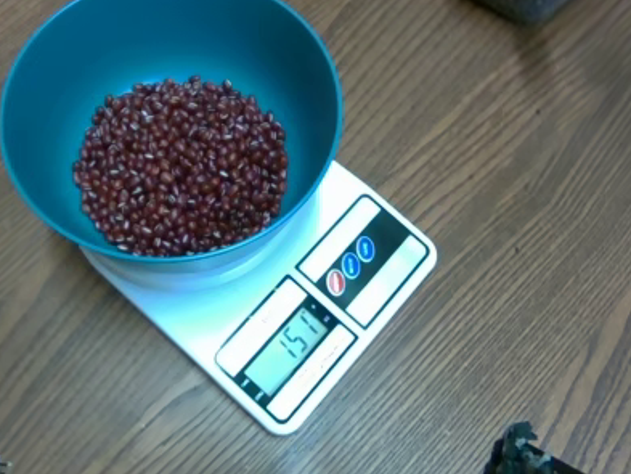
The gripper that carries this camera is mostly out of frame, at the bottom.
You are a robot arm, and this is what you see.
How much left-right adjustment before the fingers are lined up with the bowl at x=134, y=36, in centimeters? Round it. Reply in plain English.
Lining my fingers up with the bowl takes a sideways move of 7 centimeters left.
Report the depth value at the display. (Unit: centimeters) Round it. Reply in plain English.
From the viewpoint of this photo, the display is 30 centimeters away.
which way to nudge the arm for the display, left or right
Reply in plain English.
The side of the gripper that the display is on is the right.
If you want to line up with the scale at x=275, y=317, is it a left or a right move? Reply in plain English.
For alignment with the scale, the direction of travel is right.
The scale is how far from the camera, in centimeters? Round it. Reply in plain English.
The z-distance from the camera to the scale is 30 centimeters.
